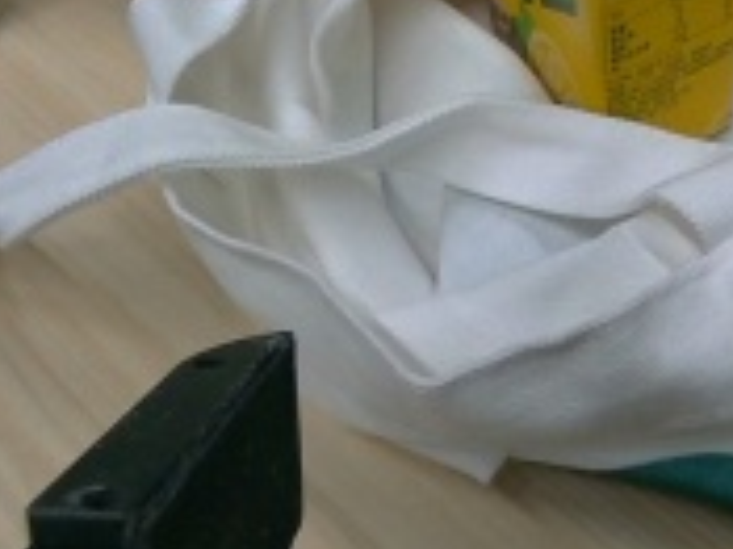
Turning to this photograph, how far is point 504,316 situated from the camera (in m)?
0.168

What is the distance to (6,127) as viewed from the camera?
0.908 ft

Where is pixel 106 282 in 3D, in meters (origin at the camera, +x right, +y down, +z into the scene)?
(-0.062, 0.002, 0.238)

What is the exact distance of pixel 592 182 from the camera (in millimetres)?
183

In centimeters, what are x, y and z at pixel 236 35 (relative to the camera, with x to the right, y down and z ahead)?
(-2.7, -5.2, 20.8)

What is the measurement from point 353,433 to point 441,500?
25mm

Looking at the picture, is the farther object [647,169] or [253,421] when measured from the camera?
[647,169]

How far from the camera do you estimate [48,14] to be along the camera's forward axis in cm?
30.4

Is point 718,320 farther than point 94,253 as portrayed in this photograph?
No

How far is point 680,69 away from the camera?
20.5cm

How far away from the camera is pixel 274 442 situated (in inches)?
3.60

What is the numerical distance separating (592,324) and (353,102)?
0.368 ft

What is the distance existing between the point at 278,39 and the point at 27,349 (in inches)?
3.68

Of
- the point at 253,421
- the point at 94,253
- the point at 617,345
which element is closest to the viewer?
the point at 253,421

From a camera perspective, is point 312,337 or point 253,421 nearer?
point 253,421

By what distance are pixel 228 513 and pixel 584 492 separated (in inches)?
4.74

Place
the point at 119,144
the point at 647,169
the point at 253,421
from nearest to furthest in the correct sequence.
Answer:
the point at 253,421 → the point at 647,169 → the point at 119,144

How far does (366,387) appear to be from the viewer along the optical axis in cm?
16.6

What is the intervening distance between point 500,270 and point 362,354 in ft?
0.152

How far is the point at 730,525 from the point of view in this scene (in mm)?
173

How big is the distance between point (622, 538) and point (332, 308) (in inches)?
2.96

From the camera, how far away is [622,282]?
0.160 m

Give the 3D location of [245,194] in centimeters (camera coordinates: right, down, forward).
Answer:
(-2.4, -1.7, 20.1)
